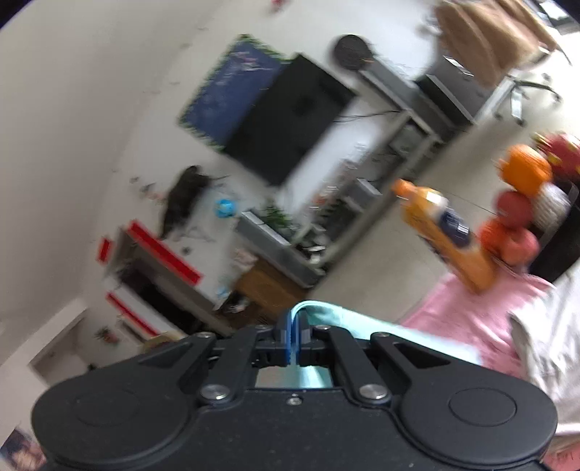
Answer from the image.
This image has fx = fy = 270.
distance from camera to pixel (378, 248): 2.0 m
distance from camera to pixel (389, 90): 1.9 m
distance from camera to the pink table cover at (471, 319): 0.4 m
